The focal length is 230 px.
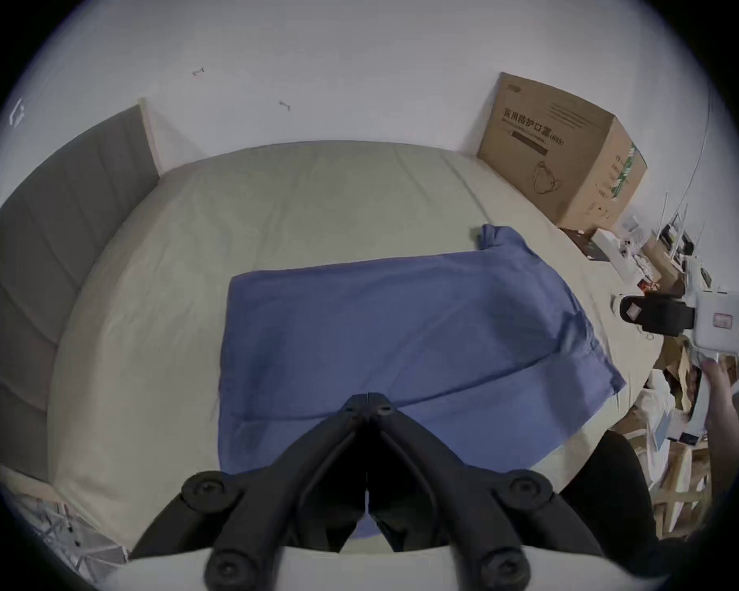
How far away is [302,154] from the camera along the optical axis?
2.207 feet

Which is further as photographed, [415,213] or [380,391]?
[415,213]

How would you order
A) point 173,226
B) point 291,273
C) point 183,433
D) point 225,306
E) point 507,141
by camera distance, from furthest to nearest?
point 507,141 → point 173,226 → point 291,273 → point 225,306 → point 183,433

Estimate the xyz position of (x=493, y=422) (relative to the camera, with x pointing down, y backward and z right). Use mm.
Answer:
(158, -233, 156)

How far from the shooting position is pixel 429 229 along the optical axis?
0.46 meters

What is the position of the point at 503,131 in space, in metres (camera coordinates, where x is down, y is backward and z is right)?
(-0.751, -0.760, 0.615)

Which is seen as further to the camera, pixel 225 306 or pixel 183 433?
pixel 225 306

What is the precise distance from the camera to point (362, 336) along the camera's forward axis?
11.59 inches

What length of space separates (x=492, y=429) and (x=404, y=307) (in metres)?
0.21

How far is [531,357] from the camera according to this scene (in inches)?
11.63

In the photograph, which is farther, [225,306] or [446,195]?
[446,195]

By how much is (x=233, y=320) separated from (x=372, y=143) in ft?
2.86

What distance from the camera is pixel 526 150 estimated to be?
0.68 m

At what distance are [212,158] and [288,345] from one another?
0.91 metres

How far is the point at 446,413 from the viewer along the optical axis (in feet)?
0.79

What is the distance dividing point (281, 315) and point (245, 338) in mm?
59

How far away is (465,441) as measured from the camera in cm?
21.9

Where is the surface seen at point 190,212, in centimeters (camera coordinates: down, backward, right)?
(-21.2, -43.7, -44.5)

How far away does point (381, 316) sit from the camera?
1.039 feet

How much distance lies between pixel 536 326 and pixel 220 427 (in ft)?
1.61

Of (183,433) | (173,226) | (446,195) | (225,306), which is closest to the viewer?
(183,433)

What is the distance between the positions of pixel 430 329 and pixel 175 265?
0.46 m

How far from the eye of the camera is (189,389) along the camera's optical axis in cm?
21.6
